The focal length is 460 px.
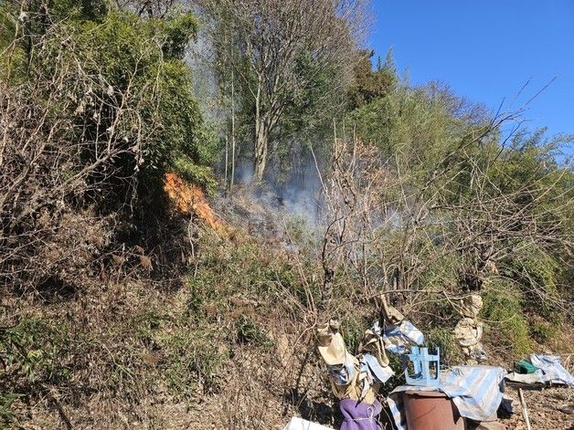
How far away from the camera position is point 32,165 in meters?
4.19

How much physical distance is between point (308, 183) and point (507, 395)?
36.2 feet

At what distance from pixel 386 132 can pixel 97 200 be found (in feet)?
33.3

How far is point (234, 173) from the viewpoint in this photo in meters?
14.4

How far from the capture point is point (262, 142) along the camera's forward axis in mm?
14578

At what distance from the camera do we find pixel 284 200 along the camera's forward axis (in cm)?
1477

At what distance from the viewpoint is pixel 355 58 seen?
1555 cm

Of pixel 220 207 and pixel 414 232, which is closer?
pixel 414 232

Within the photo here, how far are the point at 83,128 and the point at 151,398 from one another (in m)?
3.20

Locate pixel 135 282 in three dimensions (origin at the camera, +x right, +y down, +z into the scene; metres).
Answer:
(-2.19, 0.98, 6.62)

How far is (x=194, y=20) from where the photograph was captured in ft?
23.3

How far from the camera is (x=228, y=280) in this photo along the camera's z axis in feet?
23.9

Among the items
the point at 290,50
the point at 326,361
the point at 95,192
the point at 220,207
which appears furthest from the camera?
the point at 290,50

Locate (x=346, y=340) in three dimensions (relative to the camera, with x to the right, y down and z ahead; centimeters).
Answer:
(76, 158, 579)

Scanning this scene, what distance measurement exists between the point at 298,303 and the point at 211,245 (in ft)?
11.4

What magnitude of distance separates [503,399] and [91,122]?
6.12m

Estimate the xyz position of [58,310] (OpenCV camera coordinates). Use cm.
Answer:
(-265, 111, 531)

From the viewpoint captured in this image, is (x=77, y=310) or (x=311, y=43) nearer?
(x=77, y=310)

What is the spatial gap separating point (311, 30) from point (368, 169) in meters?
8.75

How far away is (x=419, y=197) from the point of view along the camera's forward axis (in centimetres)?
584

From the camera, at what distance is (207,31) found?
13.7m

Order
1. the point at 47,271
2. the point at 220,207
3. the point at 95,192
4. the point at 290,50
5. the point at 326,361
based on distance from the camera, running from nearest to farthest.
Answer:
the point at 326,361 → the point at 47,271 → the point at 95,192 → the point at 220,207 → the point at 290,50

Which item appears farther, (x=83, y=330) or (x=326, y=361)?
(x=83, y=330)
